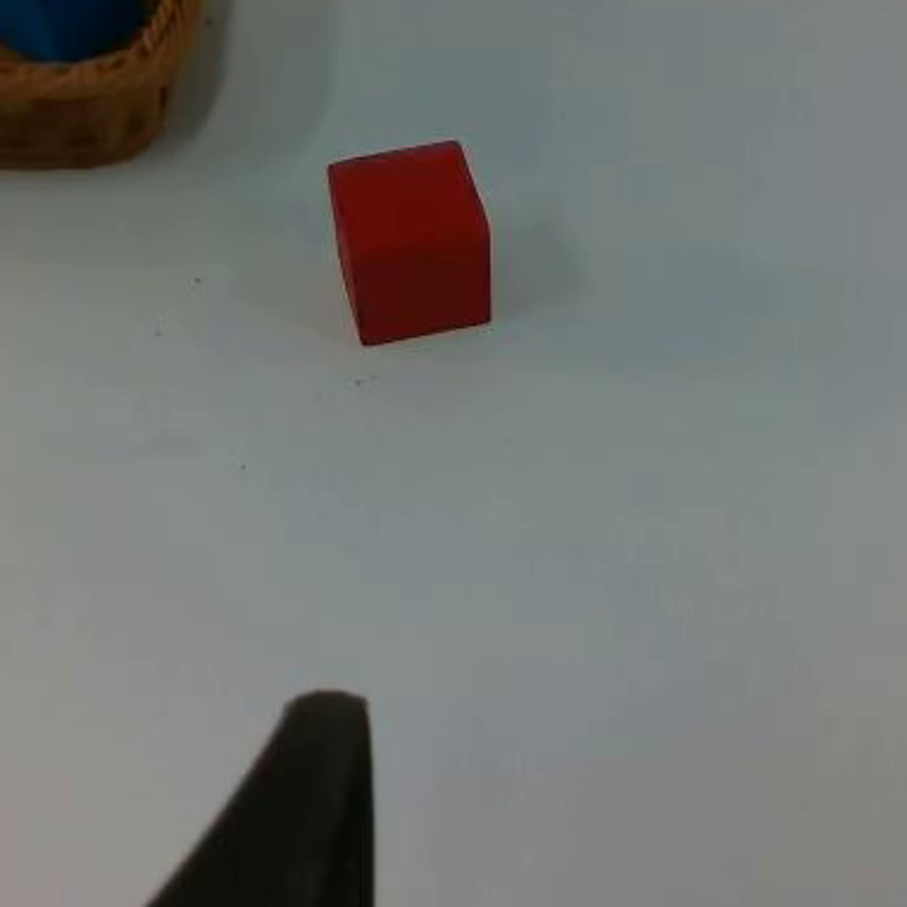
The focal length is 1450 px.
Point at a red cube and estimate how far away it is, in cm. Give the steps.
Position in the image: (413, 224)
Endpoints: (396, 150), (431, 331)
Apparent size = sqrt((431 - 396)^2 + (331 - 150)^2) = 184 px
True size: about 6.6 cm
Depth = focal length * true size / apparent size = 1450 * 6.6 / 184 = 52.0 cm
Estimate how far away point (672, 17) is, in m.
0.648
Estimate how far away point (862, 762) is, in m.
0.418
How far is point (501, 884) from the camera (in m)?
0.400
